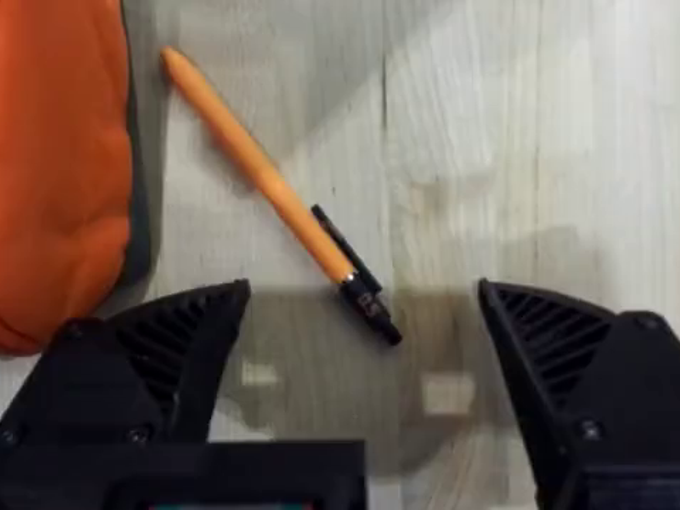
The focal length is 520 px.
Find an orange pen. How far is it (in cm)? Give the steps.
Location: (313, 228)
Edge pixels: (166, 48), (400, 338)
Size in pixels = √((400 - 166)² + (338 - 48)²) = 373 px
Actual size ≈ 14.5 cm
Depth = focal length × actual size / size in pixels = 520 × 14.5 / 373 = 20.2 cm
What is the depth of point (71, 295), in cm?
17.6
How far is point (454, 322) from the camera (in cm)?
21.8
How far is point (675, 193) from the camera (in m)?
0.229
